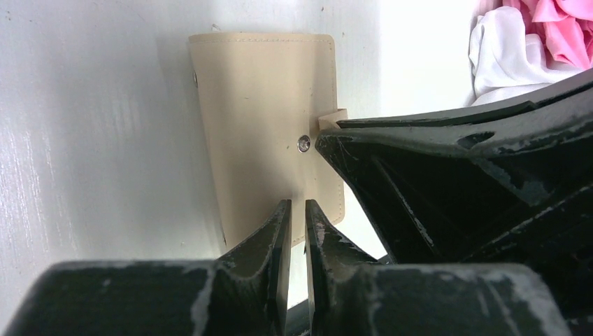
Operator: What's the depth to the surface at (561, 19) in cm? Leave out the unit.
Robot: 30.8
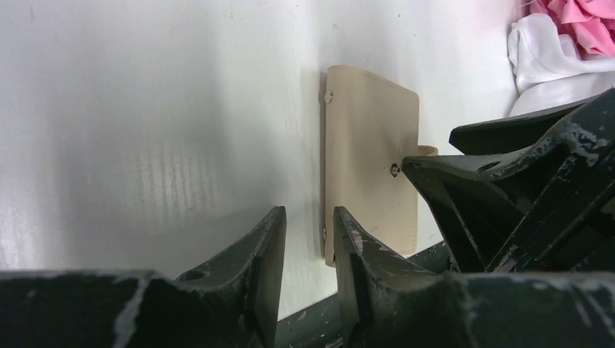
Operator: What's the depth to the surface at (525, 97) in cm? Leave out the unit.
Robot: 35.7
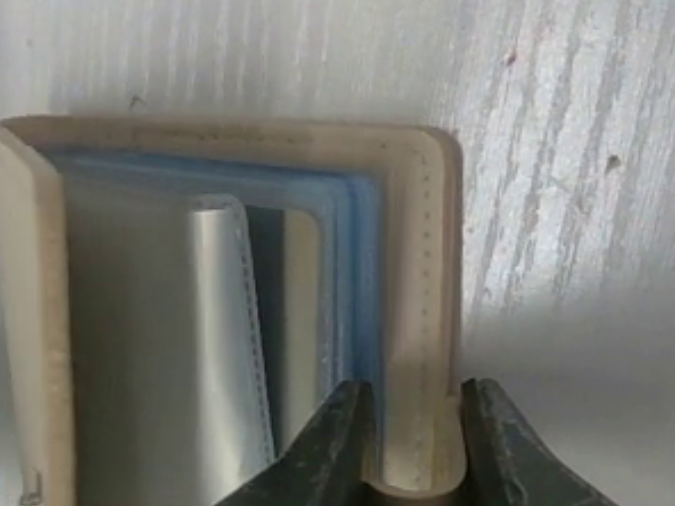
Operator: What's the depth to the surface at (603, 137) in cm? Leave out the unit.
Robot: 13.4
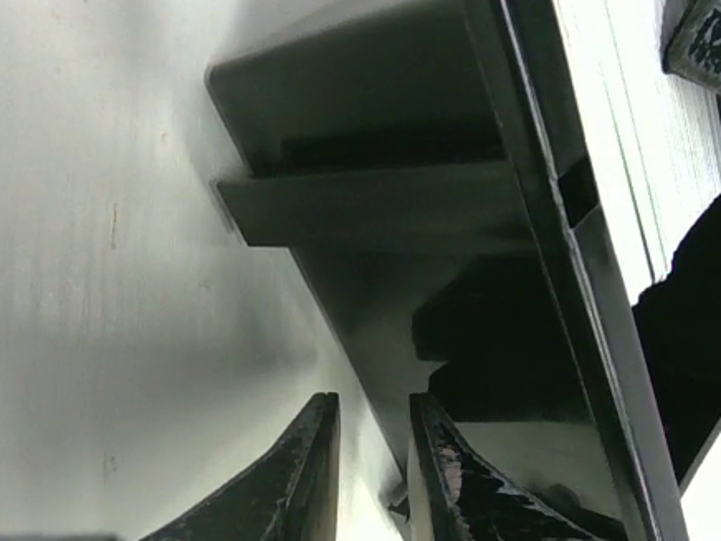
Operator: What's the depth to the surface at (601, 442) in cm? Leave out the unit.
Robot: 10.6
